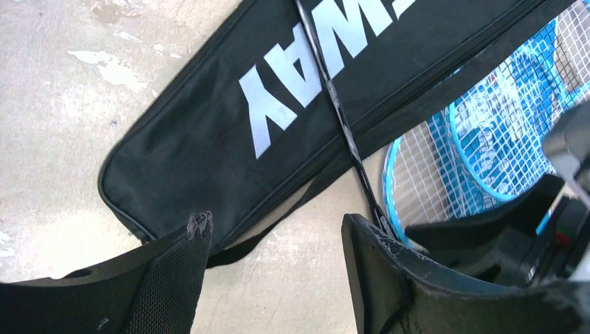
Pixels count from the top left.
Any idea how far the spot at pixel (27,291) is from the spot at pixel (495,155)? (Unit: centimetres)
around 33.8 cm
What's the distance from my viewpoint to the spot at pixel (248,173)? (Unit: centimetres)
around 21.0 cm
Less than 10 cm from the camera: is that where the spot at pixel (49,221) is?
no
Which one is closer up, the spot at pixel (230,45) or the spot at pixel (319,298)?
the spot at pixel (230,45)
